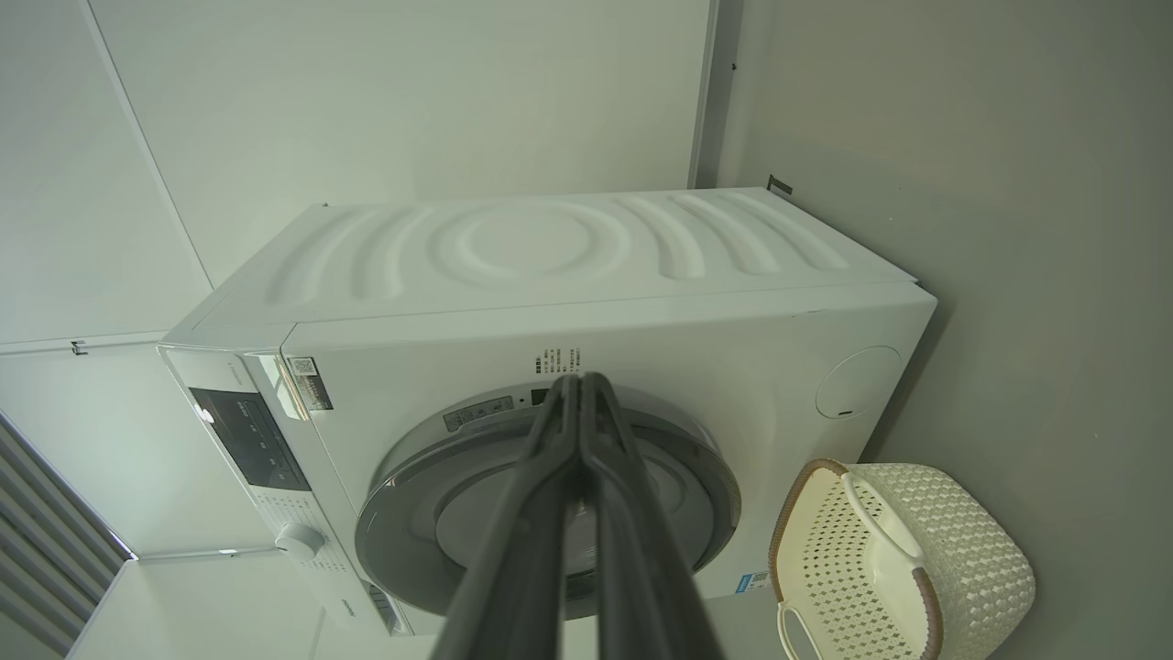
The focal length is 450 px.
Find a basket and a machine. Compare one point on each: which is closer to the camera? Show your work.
Basket: pixel (971, 551), depth ≈ 41.8 cm
Machine: pixel (642, 357), depth ≈ 46.1 cm
Compare the depths: 41.8 < 46.1
Answer: basket
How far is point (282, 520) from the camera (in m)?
0.520
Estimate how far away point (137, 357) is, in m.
1.028
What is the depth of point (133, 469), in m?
1.176
